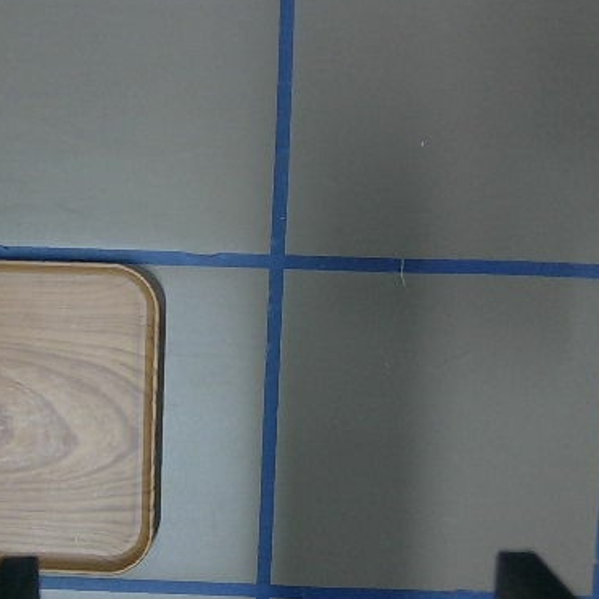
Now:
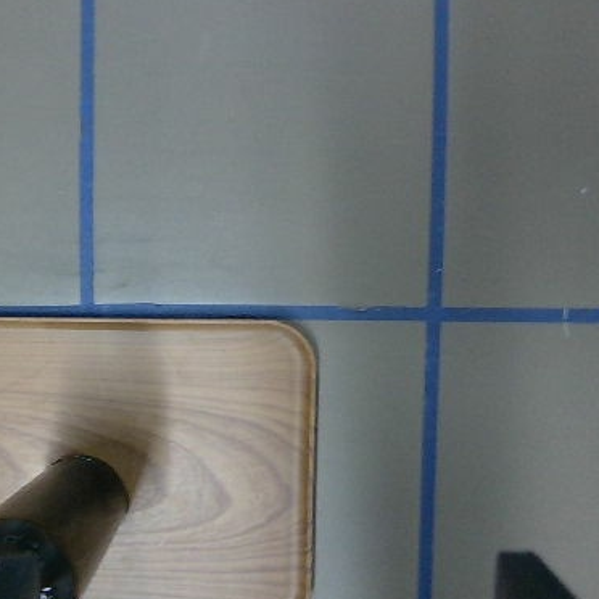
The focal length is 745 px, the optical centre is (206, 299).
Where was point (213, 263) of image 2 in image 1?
[61, 206]
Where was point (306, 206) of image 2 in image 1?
[154, 151]
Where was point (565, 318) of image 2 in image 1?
[403, 268]
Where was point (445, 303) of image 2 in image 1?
[288, 251]
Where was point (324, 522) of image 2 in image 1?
[168, 463]
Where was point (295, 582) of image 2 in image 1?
[139, 521]
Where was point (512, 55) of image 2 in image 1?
[358, 6]
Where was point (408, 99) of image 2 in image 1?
[255, 46]
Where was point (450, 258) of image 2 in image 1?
[293, 206]
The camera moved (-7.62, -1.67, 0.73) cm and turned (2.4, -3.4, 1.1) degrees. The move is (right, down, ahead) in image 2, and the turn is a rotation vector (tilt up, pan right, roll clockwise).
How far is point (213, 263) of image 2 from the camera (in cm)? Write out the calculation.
Same point in image 1: (61, 206)
Lens distortion: small
Corrected for the turn = (61, 206) rotated by (-2.4, 3.4, -1.1) degrees = (105, 241)
Parallax in x = 105 - 213 = -108 px
Pixels from centre = 105 - 206 = -101 px
Depth = (focal length × move right - pixels from centre × move ahead) / parallax = (745 × (-7.62) - (-101) × 0.73) / (-108) = (-5676.9 - (-73.73)) / (-108) = -5603.17 / (-108) = 51.9 cm
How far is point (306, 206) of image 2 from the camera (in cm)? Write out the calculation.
Same point in image 1: (154, 151)
Lens distortion: small
Corrected for the turn = (154, 151) rotated by (-2.4, 3.4, -1.1) degrees = (196, 184)
Parallax in x = 196 - 306 = -110 px
Pixels from centre = 196 - 206 = -10 px
Depth = (focal length × move right - pixels from centre × move ahead) / parallax = (745 × (-7.62) - (-10) × 0.73) / (-110) = (-5676.9 - (-7.3)) / (-110) = -5669.6 / (-110) = 51.5 cm
